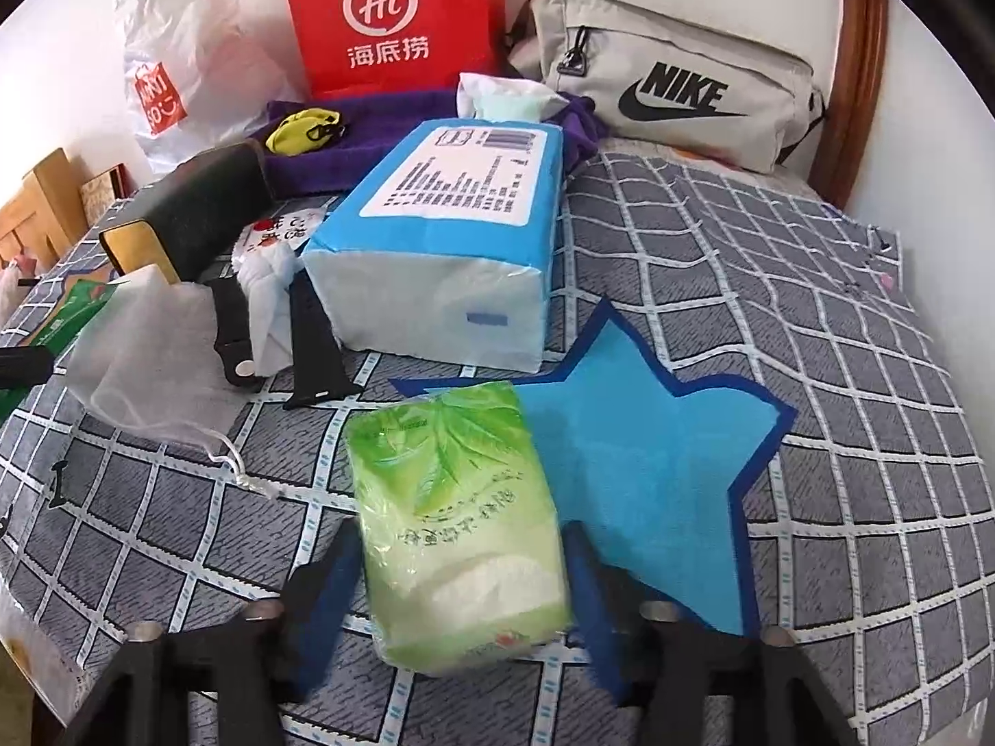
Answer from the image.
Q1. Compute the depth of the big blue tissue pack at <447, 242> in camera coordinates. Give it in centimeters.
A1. Approximately 13.3cm

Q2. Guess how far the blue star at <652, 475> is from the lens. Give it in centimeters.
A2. Approximately 13.4cm

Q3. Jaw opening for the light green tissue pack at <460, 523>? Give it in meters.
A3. Approximately 0.052m

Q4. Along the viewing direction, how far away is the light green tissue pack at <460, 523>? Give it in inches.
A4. Approximately 4.2in

